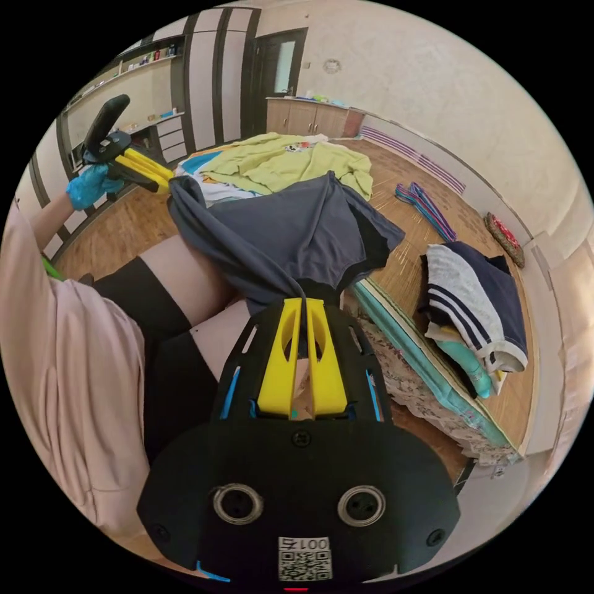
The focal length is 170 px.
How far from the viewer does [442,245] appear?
0.38 metres

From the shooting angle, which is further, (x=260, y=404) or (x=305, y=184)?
(x=305, y=184)

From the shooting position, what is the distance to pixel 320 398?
61 millimetres

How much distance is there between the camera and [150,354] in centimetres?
16.7

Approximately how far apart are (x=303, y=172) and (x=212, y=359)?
630mm

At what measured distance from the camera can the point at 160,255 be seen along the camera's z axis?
0.737 feet

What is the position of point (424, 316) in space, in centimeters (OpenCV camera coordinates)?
(30.7, 3.6, 36.0)

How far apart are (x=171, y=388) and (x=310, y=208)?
420mm

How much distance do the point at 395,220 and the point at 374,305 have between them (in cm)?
40.5

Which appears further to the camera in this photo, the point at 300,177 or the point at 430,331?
the point at 300,177

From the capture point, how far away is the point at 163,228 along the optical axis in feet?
3.73

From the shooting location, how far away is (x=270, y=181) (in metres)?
0.47

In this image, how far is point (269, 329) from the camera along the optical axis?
91 mm

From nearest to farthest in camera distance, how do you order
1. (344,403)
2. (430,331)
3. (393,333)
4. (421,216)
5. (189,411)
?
(344,403), (189,411), (430,331), (393,333), (421,216)

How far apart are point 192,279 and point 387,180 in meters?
1.06

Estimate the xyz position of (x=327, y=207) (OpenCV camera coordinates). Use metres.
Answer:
(0.072, -0.245, 0.411)

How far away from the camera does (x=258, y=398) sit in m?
0.06

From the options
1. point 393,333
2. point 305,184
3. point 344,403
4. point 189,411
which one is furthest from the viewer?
point 305,184

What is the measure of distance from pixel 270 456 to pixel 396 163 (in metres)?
1.82

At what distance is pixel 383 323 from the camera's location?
350 millimetres

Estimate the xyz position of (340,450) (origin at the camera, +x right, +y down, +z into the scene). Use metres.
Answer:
(0.012, 0.045, 0.040)

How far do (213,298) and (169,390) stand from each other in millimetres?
163

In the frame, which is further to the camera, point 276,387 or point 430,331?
point 430,331
